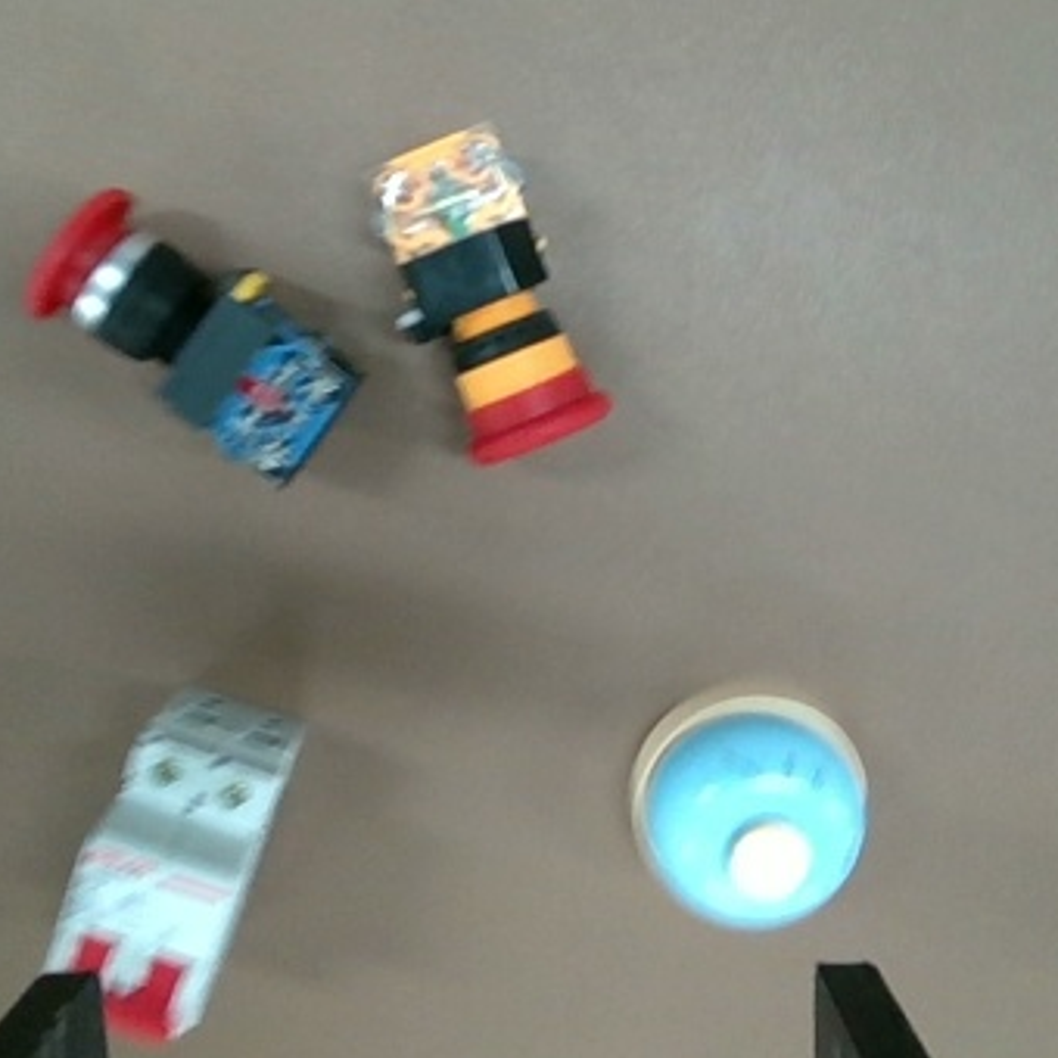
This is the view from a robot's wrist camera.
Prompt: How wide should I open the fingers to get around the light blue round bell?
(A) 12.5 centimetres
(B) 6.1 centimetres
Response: (B) 6.1 centimetres

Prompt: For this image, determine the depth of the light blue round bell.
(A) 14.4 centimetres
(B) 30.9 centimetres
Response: (B) 30.9 centimetres

